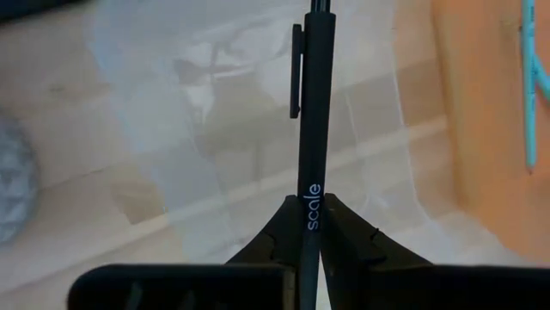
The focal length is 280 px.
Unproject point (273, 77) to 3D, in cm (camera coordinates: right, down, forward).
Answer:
(-0.3, -5.8, 20.0)

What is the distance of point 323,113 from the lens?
3.70 inches

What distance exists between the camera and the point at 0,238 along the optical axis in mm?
173

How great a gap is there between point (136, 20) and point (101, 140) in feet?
0.273

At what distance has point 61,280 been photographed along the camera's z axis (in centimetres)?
20.9

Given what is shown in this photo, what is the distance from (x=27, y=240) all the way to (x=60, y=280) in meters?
0.038

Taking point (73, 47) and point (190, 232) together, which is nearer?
point (73, 47)

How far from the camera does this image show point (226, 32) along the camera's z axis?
18.6 cm

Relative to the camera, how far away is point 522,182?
27.0 centimetres

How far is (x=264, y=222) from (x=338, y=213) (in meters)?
0.153

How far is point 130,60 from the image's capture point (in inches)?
7.12

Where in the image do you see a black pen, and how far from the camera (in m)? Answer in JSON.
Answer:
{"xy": [309, 113], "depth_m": 0.094}

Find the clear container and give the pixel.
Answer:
(216,129)

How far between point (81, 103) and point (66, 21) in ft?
0.163

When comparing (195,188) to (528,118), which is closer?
(195,188)

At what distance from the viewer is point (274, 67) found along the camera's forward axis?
0.198 meters

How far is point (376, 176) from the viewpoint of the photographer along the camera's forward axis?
0.238m

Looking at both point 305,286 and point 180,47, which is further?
point 180,47

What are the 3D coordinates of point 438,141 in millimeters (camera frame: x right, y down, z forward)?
(140, -14, 241)
